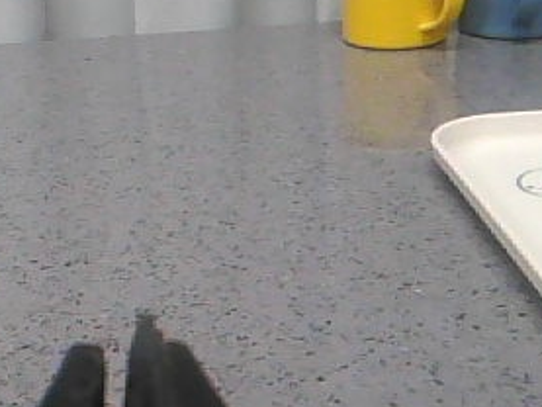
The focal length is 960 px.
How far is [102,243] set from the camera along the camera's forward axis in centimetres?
37.0

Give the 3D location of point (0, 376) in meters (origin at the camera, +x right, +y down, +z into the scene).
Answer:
(-0.081, 0.053, 0.284)

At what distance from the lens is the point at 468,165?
430 mm

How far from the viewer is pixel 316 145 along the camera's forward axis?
46.8cm

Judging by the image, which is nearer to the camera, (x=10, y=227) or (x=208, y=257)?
(x=208, y=257)

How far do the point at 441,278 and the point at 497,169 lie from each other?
0.102m

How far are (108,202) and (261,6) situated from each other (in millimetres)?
353

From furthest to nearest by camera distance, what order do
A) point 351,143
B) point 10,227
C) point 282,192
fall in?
point 351,143, point 282,192, point 10,227

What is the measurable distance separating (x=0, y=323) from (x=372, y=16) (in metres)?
0.393

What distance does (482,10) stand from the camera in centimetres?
65.2

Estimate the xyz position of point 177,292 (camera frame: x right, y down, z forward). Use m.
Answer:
(-0.032, 0.031, 0.332)

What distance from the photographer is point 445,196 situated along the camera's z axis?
0.407m

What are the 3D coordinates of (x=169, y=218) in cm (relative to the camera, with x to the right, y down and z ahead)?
(-4.1, 0.6, 39.0)

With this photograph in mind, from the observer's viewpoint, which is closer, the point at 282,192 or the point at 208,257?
the point at 208,257

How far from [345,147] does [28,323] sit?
20.2 centimetres

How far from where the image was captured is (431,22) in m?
0.623

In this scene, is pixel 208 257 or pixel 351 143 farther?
pixel 351 143

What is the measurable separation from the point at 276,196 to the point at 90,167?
0.096m

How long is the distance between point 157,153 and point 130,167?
2.1 centimetres

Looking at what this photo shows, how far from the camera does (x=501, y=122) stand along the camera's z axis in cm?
45.4

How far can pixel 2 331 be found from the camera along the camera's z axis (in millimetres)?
308

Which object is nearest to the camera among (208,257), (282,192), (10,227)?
(208,257)

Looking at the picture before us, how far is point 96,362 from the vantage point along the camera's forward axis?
4.27 inches
